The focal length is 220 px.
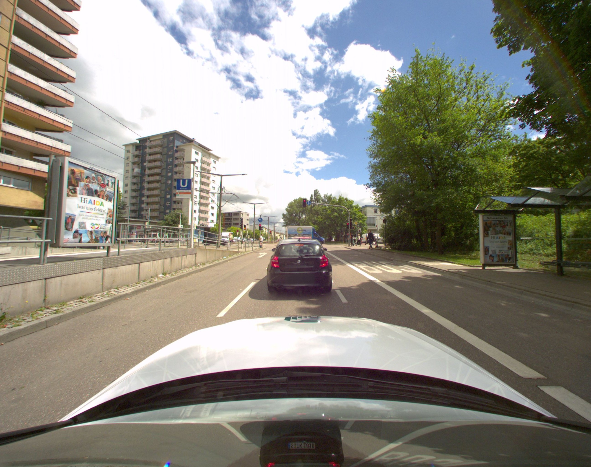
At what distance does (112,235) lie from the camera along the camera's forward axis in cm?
576

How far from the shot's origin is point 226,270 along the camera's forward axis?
31.5 ft

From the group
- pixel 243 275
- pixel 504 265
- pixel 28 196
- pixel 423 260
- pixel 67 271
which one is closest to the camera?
pixel 67 271

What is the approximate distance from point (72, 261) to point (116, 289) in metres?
1.21

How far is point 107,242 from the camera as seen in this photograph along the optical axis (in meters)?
5.62

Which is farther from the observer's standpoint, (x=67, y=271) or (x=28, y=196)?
(x=28, y=196)

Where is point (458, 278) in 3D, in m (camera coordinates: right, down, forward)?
(5.45, 1.56, 7.57)

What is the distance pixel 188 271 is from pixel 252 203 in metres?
45.9

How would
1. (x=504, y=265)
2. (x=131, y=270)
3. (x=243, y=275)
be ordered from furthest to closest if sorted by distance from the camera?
(x=504, y=265) > (x=243, y=275) > (x=131, y=270)

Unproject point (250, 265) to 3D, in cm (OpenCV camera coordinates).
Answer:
(-255, 168, 1146)

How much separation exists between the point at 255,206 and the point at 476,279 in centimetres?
4966

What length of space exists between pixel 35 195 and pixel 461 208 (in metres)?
38.4

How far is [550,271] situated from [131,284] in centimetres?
1379

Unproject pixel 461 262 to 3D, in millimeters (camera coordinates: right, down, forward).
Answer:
(7577, 1418, 10366)

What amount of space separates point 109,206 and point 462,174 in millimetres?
16938

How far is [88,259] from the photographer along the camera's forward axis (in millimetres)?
5145

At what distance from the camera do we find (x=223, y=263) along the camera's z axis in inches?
479

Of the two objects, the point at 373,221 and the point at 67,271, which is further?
the point at 373,221

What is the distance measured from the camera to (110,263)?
227 inches

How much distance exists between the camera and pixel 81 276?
16.2ft

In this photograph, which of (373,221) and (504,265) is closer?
(504,265)

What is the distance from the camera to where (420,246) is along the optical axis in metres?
19.8

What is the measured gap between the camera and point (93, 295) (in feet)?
16.9
